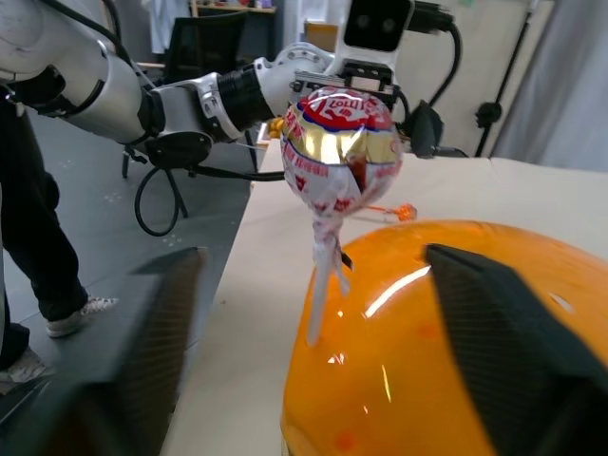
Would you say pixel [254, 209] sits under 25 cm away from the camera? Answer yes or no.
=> no
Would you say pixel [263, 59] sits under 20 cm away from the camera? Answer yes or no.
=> no
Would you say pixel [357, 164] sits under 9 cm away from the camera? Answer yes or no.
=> no
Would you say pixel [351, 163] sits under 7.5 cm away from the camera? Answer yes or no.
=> no
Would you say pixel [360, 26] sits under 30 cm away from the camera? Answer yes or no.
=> yes
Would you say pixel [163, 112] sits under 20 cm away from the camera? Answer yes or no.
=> no
